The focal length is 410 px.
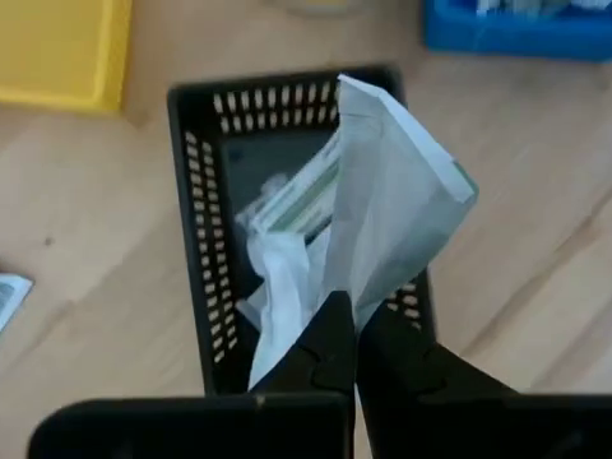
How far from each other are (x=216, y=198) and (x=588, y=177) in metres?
0.229

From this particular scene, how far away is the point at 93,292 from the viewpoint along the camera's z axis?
234 millimetres

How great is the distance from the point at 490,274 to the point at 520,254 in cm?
2.3

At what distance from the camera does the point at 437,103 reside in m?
0.250

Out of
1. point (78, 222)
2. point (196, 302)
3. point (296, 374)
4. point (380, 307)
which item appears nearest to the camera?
point (296, 374)

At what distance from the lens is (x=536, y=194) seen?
0.253m

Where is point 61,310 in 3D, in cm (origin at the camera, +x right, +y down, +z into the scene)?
(-13.8, 4.6, 23.2)

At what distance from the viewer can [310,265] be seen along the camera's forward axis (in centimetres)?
22.0

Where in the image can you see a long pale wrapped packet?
(395, 191)

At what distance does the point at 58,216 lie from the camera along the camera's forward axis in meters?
0.233

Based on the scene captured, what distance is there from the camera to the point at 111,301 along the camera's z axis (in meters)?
0.234

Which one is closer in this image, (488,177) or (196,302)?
(196,302)

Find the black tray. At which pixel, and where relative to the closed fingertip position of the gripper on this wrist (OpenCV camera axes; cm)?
(194, 242), offset (-6.2, -1.4, 8.1)

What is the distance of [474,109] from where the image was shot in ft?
0.827

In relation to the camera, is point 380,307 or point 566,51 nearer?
point 380,307

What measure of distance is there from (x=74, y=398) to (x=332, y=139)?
20.7cm

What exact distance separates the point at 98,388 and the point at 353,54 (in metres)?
0.244

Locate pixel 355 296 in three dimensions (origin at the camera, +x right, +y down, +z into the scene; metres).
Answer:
(0.011, 0.015, 0.095)

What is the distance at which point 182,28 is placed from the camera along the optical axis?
240 millimetres
